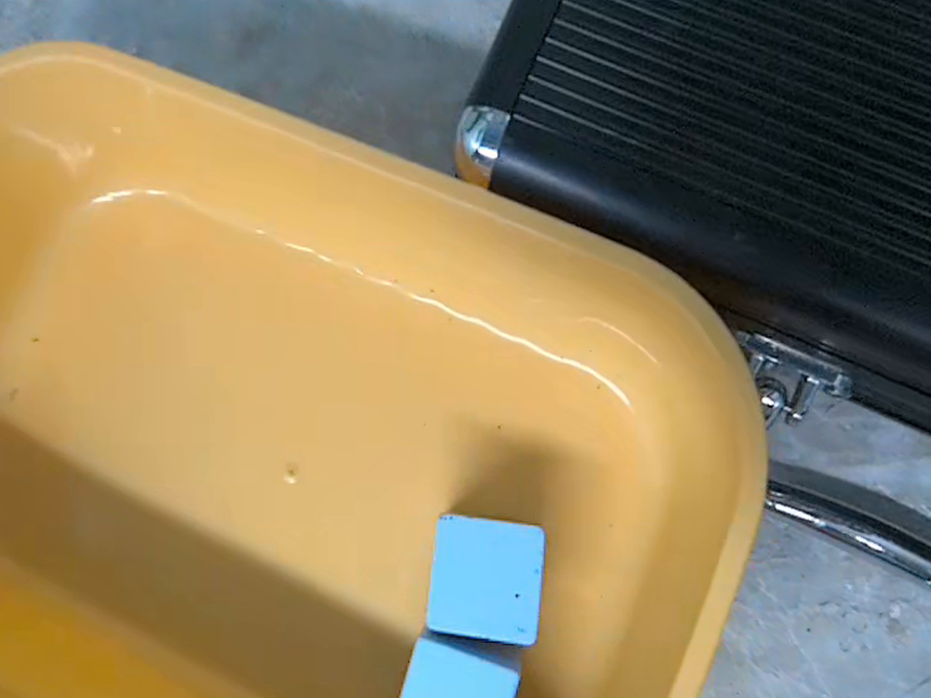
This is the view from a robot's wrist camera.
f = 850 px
Because of the yellow bin near 194,347, which side of the frame is the safe lane, right or left?
=> right
If a lid made to fit the yellow bin near 194,347 were put over the blue block near 486,555, would it be too small?
=> no
Compared with the yellow bin near 194,347, is the blue block near 486,555 the object that calls for a narrower grip from the robot hand?
=> yes
Pushing the yellow bin near 194,347 rightward: does that bring it nearer the image centre?
=> yes
